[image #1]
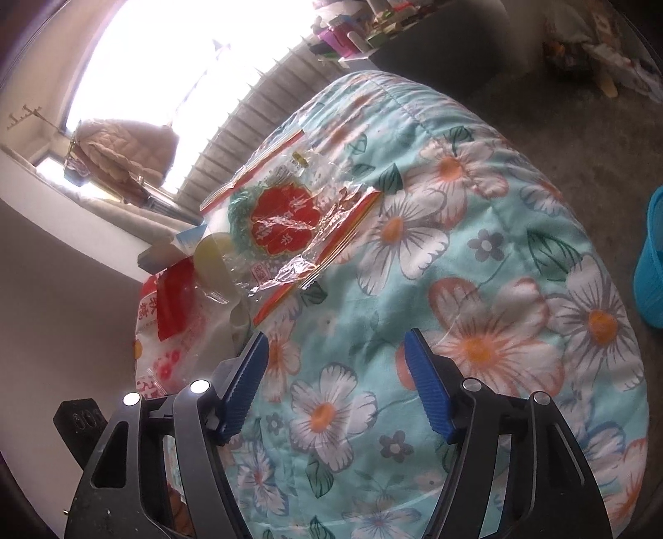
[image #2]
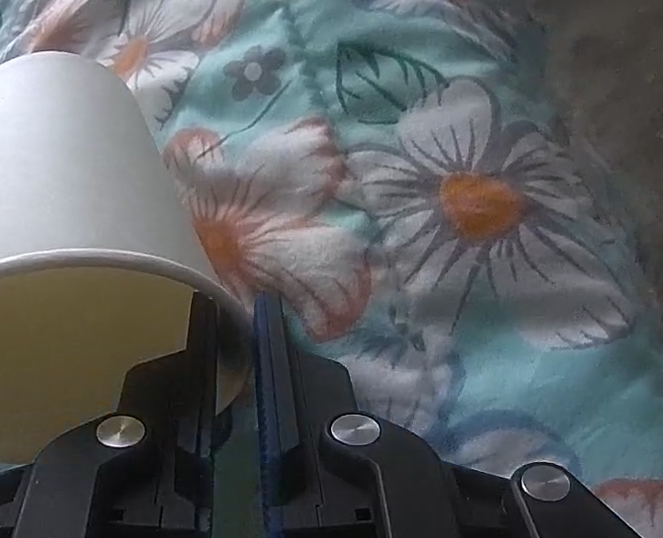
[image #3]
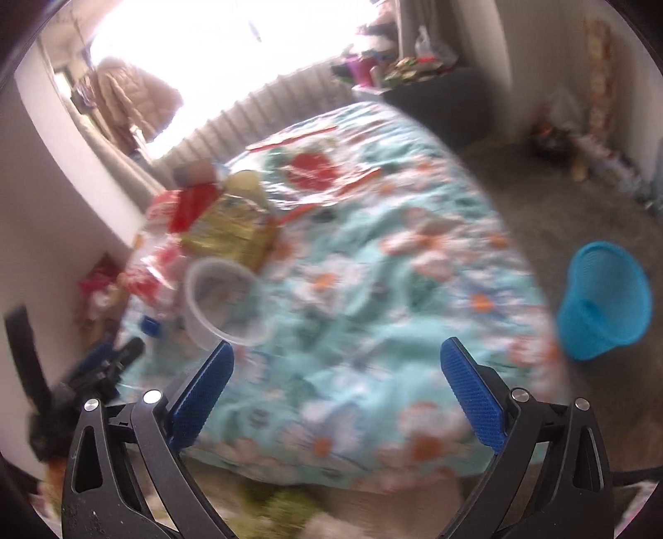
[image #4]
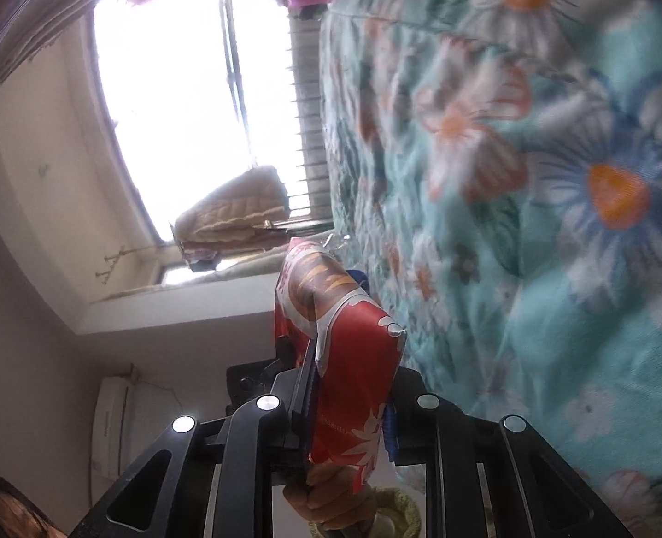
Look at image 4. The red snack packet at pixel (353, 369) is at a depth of 0.087 meters.
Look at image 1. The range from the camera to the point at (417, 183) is 0.154 meters.
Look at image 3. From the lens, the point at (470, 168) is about 1.016 meters away.
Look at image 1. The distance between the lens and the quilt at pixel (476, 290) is 0.111 meters.
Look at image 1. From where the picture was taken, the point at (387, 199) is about 0.169 meters away.
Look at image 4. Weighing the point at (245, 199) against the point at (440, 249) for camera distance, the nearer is the point at (440, 249).
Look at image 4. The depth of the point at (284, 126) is 2.120 meters.
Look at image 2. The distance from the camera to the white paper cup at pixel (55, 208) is 0.095 meters.
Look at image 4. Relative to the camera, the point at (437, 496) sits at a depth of 0.046 meters.
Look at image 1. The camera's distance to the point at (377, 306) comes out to 0.149 meters.
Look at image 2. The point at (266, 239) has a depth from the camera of 0.146 meters.
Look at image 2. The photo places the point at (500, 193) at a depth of 0.134 meters.
